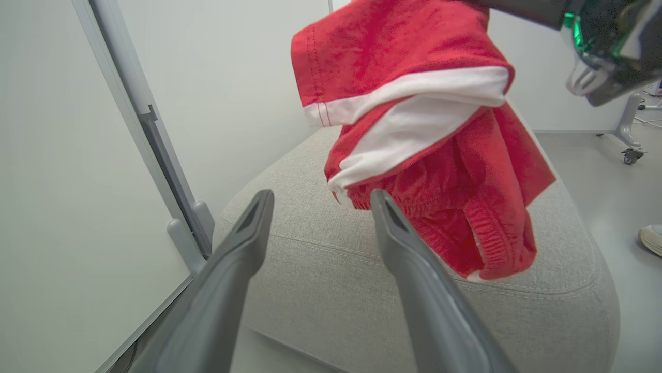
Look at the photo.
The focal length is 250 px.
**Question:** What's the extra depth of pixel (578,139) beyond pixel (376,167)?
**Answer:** 100.3 cm.

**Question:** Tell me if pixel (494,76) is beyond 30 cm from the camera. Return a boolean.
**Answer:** False

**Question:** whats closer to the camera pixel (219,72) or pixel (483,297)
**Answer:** Pixel (483,297).

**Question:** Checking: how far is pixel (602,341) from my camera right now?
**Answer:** 21.9 cm.

